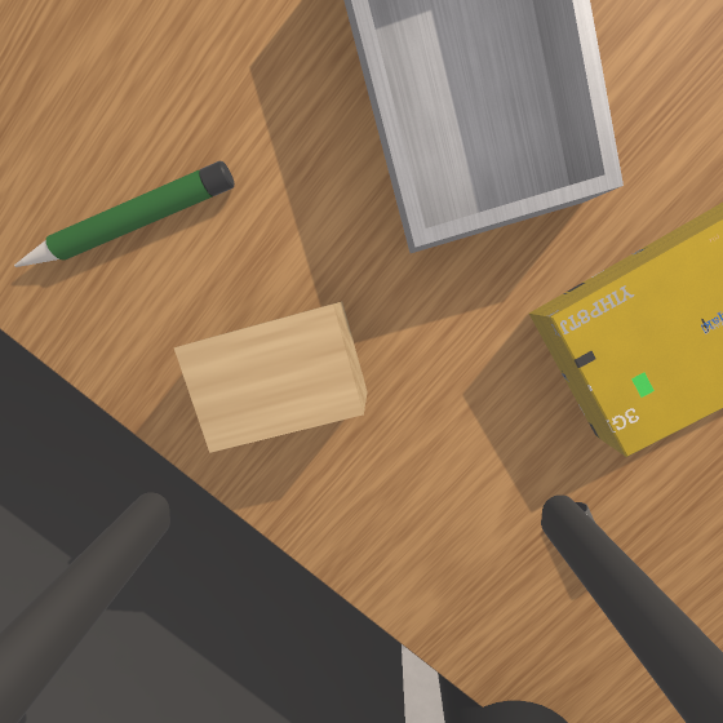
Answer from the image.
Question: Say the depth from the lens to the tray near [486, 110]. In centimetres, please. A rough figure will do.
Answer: About 23 cm.

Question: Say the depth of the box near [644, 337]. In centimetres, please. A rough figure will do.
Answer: About 21 cm.

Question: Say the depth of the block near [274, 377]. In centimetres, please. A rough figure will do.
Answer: About 21 cm.

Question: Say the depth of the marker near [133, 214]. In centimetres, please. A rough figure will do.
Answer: About 23 cm.

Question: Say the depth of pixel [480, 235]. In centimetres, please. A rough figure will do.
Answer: About 24 cm.

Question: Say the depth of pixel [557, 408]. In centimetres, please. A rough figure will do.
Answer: About 26 cm.

